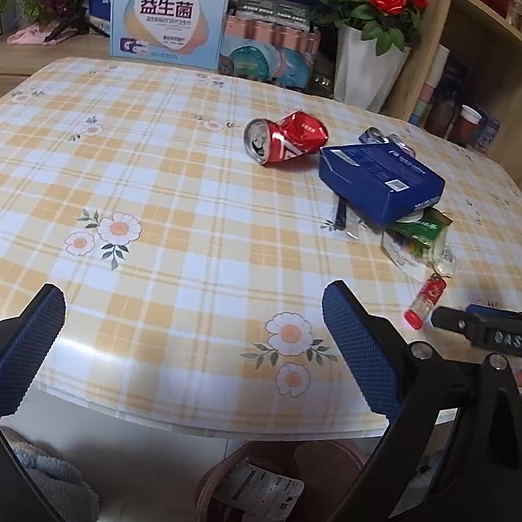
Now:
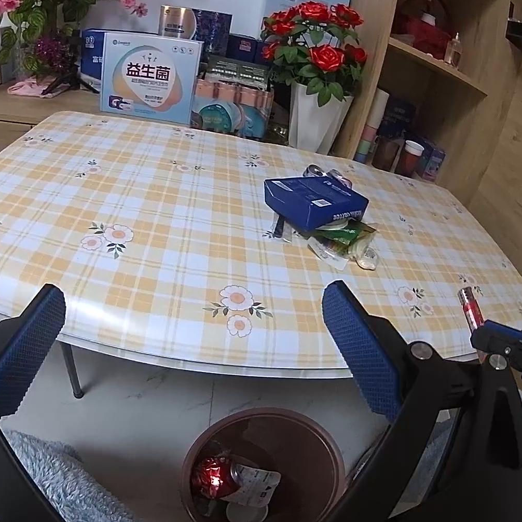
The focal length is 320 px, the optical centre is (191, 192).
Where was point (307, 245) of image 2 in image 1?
[379, 244]
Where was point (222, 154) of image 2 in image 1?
[260, 107]
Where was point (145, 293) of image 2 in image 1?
[155, 331]
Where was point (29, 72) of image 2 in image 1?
[31, 19]
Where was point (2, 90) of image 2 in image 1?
[2, 40]
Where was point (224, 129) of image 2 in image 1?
[260, 77]
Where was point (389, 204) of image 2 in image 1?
[454, 182]
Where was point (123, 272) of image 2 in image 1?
[123, 294]
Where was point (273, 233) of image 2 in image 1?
[334, 224]
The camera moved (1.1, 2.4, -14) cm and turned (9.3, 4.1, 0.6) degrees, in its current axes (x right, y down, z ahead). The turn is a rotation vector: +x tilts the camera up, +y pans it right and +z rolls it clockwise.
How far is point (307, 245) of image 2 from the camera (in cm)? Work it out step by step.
In image 1: (379, 244)
Lens distortion: too large to triangulate
Estimated depth ≈ 45.1 cm
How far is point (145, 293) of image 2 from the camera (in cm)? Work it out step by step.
In image 1: (155, 331)
Lens distortion: too large to triangulate
Estimated depth ≈ 33.4 cm
